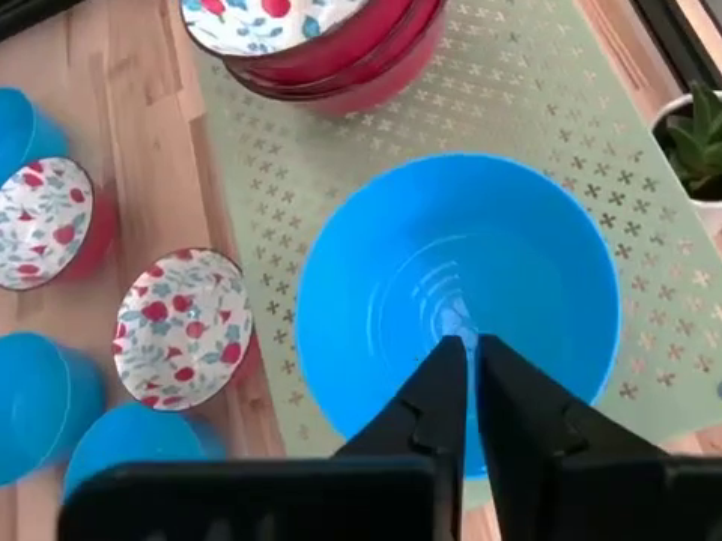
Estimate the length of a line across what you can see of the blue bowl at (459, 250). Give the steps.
Physical size ≈ 11.7 cm
Opposite edges: (296, 311), (613, 264)
Size in pixels = √((613 − 296)² + (311 − 264)²) = 320 px
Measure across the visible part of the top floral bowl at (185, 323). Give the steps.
Physical size ≈ 11.6 cm
Opposite edges: (163, 257), (199, 403)
Size in pixels = √((199 − 163)² + (403 − 257)²) = 150 px
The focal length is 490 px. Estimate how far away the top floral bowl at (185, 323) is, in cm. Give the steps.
Distance = focal length × physical size ÷ size in pixels = 490 × 11.6 ÷ 150 = 37.9 cm
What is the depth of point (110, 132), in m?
0.494
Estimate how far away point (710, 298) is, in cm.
20.6
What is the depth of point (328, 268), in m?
0.198
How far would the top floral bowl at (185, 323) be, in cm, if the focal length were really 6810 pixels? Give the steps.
Distance = focal length × physical size ÷ size in pixels = 6810 × 11.6 ÷ 150 = 526.6 cm
